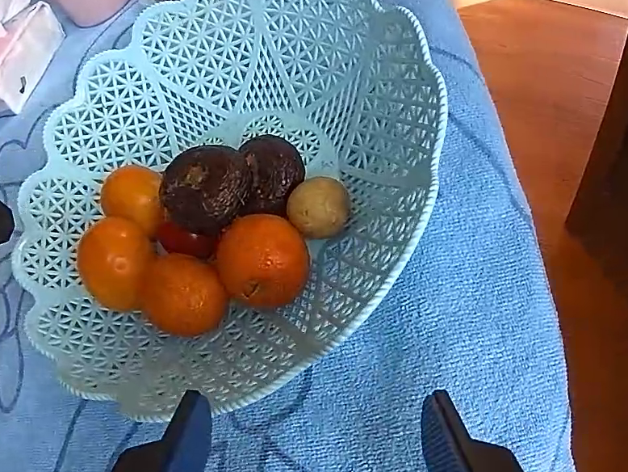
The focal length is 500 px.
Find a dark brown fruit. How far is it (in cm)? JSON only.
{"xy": [207, 180], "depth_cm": 18.8}
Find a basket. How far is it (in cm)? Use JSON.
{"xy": [297, 52], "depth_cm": 22.8}
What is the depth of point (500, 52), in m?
1.100
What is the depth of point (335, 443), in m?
0.182
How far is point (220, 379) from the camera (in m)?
0.181
